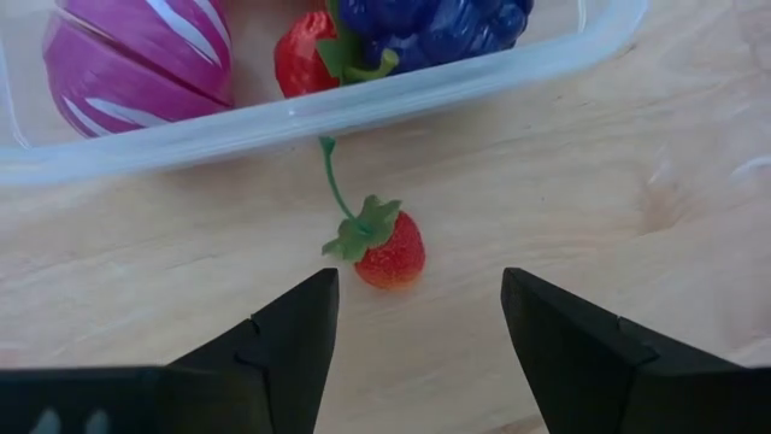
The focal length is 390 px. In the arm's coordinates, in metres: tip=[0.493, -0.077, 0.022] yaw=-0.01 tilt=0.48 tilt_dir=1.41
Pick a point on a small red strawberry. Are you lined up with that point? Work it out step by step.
Small red strawberry: pixel (388, 248)
Going straight down, the gripper lands at: (413, 285)
Offset right in the image: about -0.009 m
Offset up in the image: about 0.011 m
Image right, in the arm's axes = (cos(yaw), sin(yaw)) = (cos(-0.01), sin(-0.01)) = (1.000, -0.010)
Image up, in the arm's axes = (-sin(yaw), cos(yaw)) = (0.010, 1.000)
Move = offset right * image right + offset up * image up = -0.009 * (1.000, -0.010) + 0.011 * (0.010, 1.000) = (-0.009, 0.011) m
Target = tip + move = (0.493, -0.077) + (-0.009, 0.011) = (0.484, -0.066) m
Length of the move = sqrt((-0.009)^2 + 0.011^2) = 0.014 m
Lined up (within 0.02 m)? 0.014 < 0.02, so yes
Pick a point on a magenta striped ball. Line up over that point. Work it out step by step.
Magenta striped ball: pixel (139, 58)
Going straight down, the gripper lands at: (413, 285)
Offset right in the image: about -0.072 m
Offset up in the image: about 0.055 m
Image right, in the arm's axes = (cos(yaw), sin(yaw)) = (cos(-0.01), sin(-0.01)) = (1.000, -0.010)
Image up, in the arm's axes = (-sin(yaw), cos(yaw)) = (0.010, 1.000)
Move = offset right * image right + offset up * image up = -0.072 * (1.000, -0.010) + 0.055 * (0.010, 1.000) = (-0.071, 0.056) m
Target = tip + move = (0.493, -0.077) + (-0.071, 0.056) = (0.422, -0.021) m
Length of the move = sqrt((-0.071)^2 + 0.056^2) = 0.090 m
Already lined up (within 0.02 m)? 0.090 >= 0.02, so no
